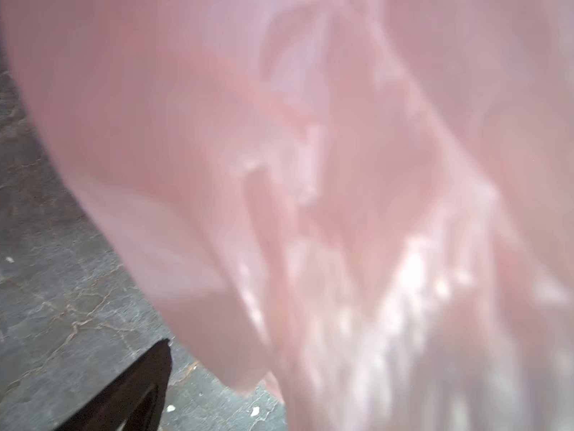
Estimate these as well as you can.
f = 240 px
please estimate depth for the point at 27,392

205 mm

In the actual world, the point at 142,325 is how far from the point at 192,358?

55 mm

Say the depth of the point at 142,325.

226 mm

